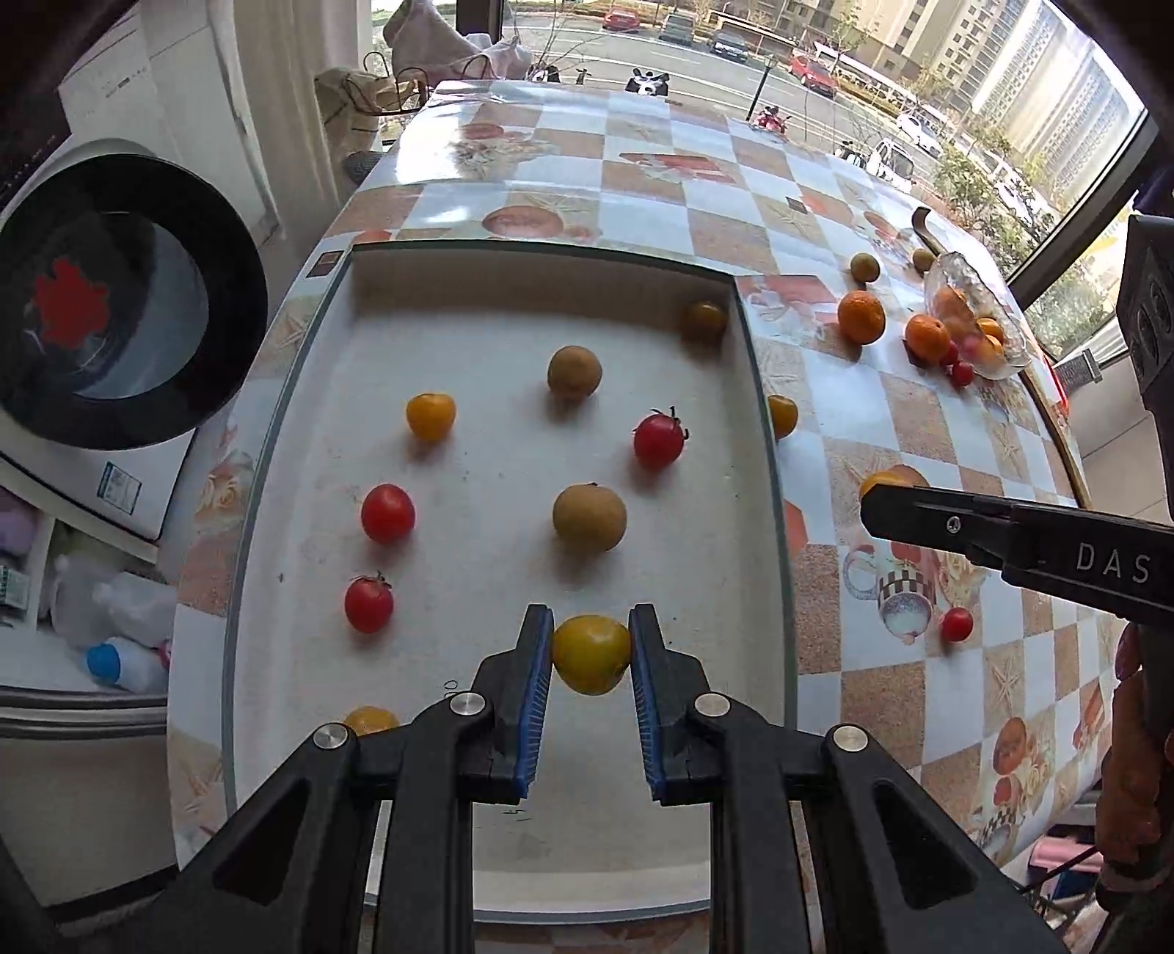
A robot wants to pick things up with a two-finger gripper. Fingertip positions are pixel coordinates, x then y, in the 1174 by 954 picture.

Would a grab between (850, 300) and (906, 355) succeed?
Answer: No

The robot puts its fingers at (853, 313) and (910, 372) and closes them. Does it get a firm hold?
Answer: No

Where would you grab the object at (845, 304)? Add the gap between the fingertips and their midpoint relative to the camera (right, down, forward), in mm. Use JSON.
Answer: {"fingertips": [[823, 298], [883, 356]], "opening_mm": 58, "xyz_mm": [180, -120, 256]}

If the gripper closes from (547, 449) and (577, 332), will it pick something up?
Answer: Yes

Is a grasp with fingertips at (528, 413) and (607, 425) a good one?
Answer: No

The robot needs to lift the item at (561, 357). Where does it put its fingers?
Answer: [[524, 379], [619, 396]]

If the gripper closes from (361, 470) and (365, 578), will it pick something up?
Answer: No

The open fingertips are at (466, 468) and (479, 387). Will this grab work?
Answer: No

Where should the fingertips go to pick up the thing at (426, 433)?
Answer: [[432, 470], [438, 389]]

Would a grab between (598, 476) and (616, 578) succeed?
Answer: Yes

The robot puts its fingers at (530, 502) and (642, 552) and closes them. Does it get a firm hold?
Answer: Yes

